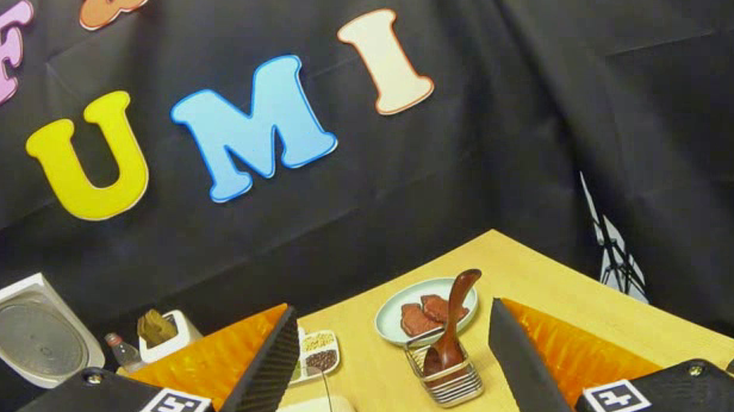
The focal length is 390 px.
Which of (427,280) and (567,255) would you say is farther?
(567,255)

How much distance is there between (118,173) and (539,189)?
3.399 feet

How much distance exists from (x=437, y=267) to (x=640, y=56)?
0.680 meters

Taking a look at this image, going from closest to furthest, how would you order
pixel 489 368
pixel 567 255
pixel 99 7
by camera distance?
pixel 489 368 → pixel 99 7 → pixel 567 255

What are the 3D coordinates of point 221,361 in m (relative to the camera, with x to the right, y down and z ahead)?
(-0.047, 0.058, 0.107)

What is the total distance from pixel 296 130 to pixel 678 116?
2.755 ft

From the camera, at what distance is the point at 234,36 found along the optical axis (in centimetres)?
77.8

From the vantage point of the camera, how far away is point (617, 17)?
1.852ft

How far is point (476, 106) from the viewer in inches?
35.67

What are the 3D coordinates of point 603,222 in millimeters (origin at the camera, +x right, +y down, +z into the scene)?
(649, 74, 915)

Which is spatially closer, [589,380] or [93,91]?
[589,380]

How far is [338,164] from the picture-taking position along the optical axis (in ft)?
2.918

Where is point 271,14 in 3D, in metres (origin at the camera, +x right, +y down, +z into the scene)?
(-0.240, -0.509, 0.789)

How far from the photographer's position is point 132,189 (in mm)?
771

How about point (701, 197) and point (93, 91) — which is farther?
point (93, 91)

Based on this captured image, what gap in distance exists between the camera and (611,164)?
73.3 centimetres

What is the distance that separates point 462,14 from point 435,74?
205 mm

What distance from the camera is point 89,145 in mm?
720

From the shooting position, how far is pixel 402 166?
91.6 centimetres

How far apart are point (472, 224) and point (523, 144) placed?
267 millimetres

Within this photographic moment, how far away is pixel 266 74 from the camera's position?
32.06 inches

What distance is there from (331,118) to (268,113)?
14.9cm

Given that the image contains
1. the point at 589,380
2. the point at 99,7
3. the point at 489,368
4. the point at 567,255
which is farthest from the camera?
the point at 567,255
